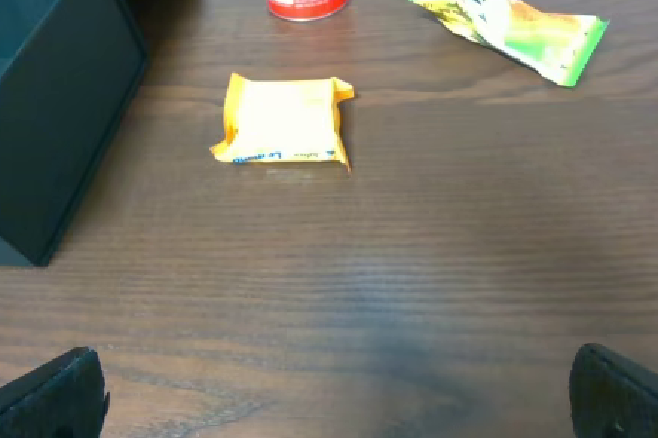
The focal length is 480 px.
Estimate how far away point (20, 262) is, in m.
0.248
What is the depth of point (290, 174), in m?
0.278
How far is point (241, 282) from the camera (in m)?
0.239
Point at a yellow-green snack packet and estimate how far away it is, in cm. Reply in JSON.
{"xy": [547, 39], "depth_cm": 30.1}
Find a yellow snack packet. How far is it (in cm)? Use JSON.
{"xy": [282, 115], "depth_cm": 27.9}
